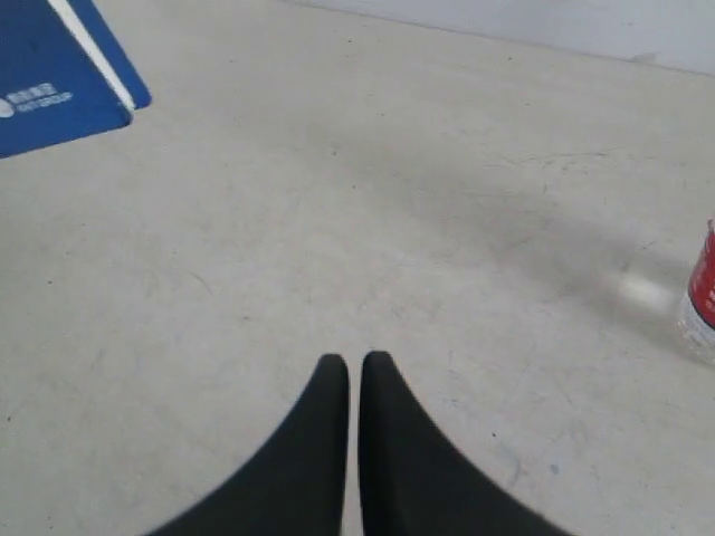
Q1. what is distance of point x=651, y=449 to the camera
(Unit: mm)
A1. 290 mm

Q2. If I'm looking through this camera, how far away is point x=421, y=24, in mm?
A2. 615 mm

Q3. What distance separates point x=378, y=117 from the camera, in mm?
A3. 532 mm

